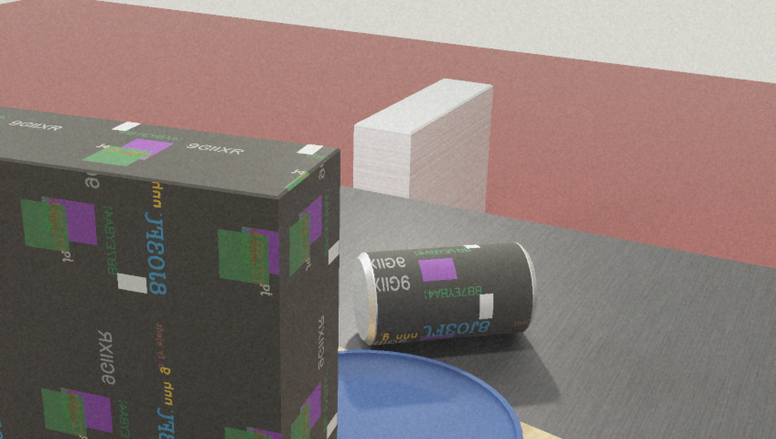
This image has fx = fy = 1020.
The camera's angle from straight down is 69 deg.
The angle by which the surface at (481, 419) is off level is 19 deg.
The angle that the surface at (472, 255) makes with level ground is 14 deg.
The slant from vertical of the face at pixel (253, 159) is 90 deg.
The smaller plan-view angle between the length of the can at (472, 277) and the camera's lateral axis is 13 deg.
